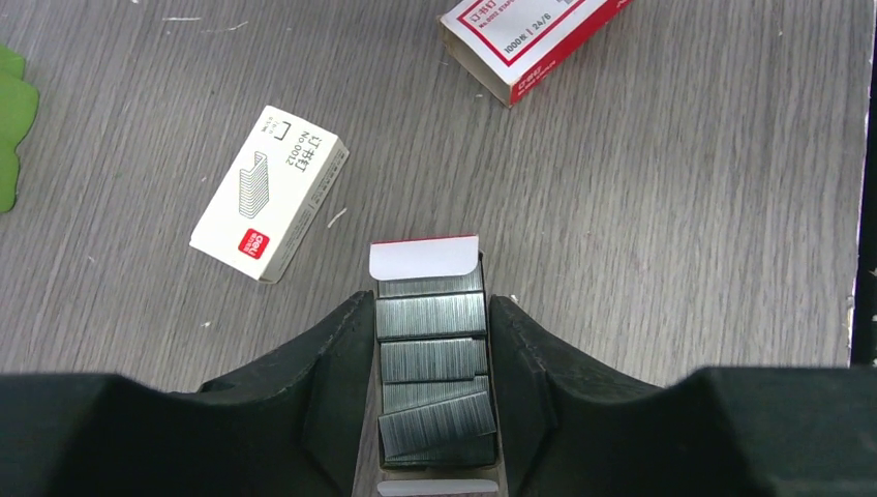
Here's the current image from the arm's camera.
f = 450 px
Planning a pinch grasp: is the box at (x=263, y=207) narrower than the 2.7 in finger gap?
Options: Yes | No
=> Yes
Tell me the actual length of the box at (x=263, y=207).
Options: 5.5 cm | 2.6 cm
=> 5.5 cm
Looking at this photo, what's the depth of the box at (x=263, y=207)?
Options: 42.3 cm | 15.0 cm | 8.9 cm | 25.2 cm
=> 15.0 cm
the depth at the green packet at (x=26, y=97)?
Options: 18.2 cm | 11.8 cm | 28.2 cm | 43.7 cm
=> 18.2 cm
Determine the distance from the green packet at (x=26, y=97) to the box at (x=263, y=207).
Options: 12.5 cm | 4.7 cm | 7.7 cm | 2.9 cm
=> 12.5 cm
